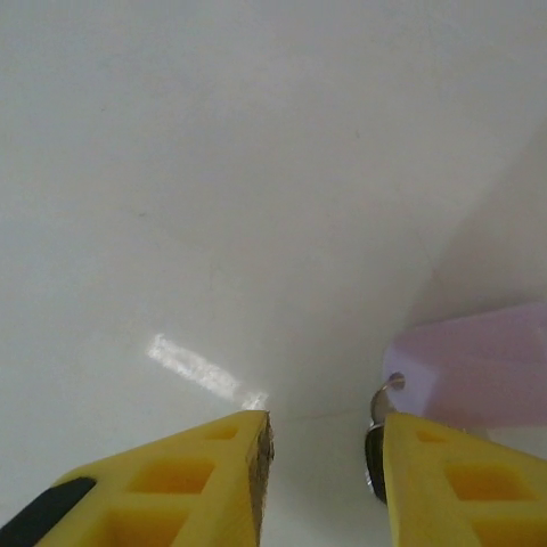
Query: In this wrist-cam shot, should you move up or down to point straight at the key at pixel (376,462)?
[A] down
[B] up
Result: A
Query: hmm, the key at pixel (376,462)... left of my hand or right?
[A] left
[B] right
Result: B
